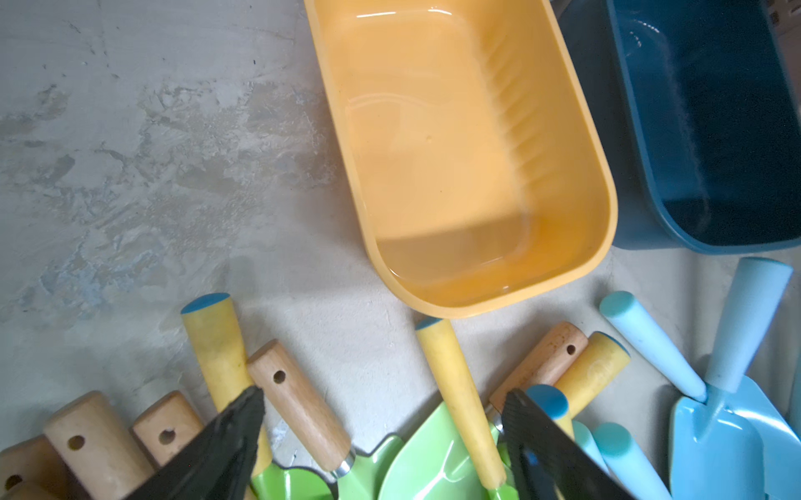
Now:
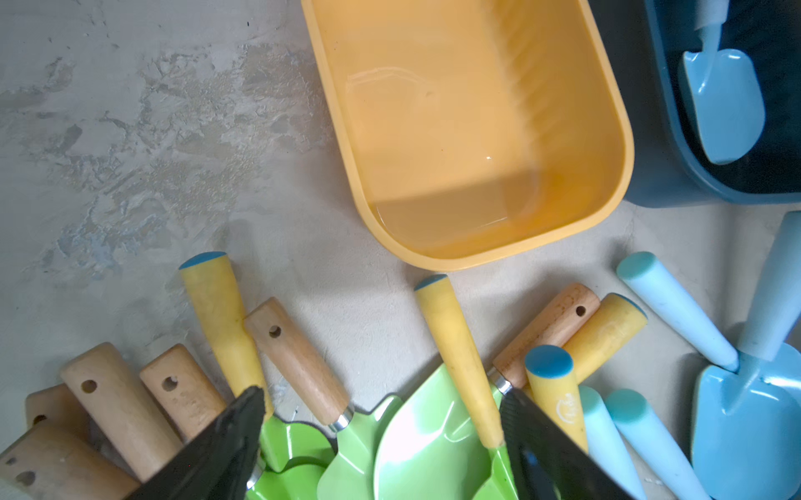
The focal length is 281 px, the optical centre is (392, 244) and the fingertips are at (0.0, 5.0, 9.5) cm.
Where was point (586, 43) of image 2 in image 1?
[574, 106]
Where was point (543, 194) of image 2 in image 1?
[534, 236]
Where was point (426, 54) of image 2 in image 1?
[426, 101]
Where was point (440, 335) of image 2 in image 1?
[442, 375]
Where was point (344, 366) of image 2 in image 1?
[344, 407]
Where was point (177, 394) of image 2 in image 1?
[174, 447]
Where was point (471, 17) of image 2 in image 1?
[466, 68]
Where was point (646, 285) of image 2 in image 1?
[627, 323]
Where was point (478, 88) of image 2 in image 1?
[473, 134]
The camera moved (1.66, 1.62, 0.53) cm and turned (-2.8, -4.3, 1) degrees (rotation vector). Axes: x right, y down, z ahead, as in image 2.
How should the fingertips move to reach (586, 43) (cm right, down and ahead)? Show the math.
Same point in image 1: (574, 106)
Lens distortion: small
With the camera's turn undone = (574, 106) rotated by (2.8, 4.3, -1) degrees = (608, 77)
Disparity in y = 77 - 43 = 34 px
Pixels from centre = 77 - 244 = -167 px
Depth = (focal length * move down - pixels from centre * move ahead) / disparity = (281 * 1.62 - (-167) * 0.53) / 34 = (455.22 - (-88.51)) / 34 = 543.73 / 34 = 16.0 cm
Right of the camera ≈ 11.1 cm
Down from the camera ≈ -10.8 cm
Offset = (right, down, depth) - fingertips = (11.1, -10.8, 16.0) - (0.0, 5.0, 9.5) = (11.1, -15.8, 6.5) cm
Between the fingers? no
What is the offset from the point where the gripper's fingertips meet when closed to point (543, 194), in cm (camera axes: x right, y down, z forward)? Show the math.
Same point in image 1: (534, 236)
Lens distortion: small, but non-square pixels can throw off triangulation
Depth ≈ 20.7 cm
Right of the camera ≈ 11.2 cm
Down from the camera ≈ -3.5 cm
Offset = (right, down, depth) - fingertips = (11.2, -3.5, 20.7) - (0.0, 5.0, 9.5) = (11.2, -8.5, 11.2) cm
Between the fingers? no
